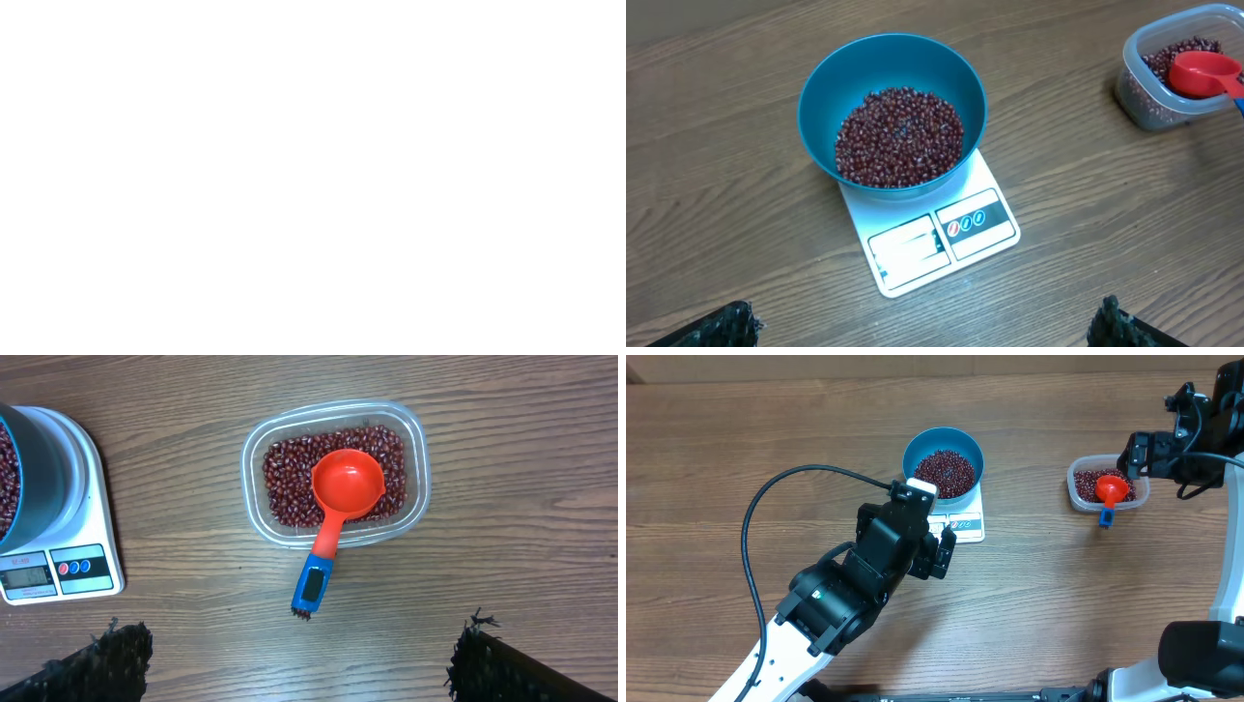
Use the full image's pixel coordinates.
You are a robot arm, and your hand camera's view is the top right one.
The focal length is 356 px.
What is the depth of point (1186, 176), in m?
0.403
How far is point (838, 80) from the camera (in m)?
0.353
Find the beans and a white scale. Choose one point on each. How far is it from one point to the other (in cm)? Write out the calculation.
Beans: pixel (898, 133), depth ≈ 36.7 cm
White scale: pixel (905, 246), depth ≈ 35.1 cm
Offset in the image plane ≈ 11.4 cm
Depth offset = 36.7 - 35.1 = 1.6 cm
Straight-line distance = sqrt(offset in the image plane^2 + depth offset^2) = sqrt(11.4^2 + 1.6^2) = 11.5 cm
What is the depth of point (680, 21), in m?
0.493
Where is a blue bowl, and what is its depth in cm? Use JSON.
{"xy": [894, 61], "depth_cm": 36.5}
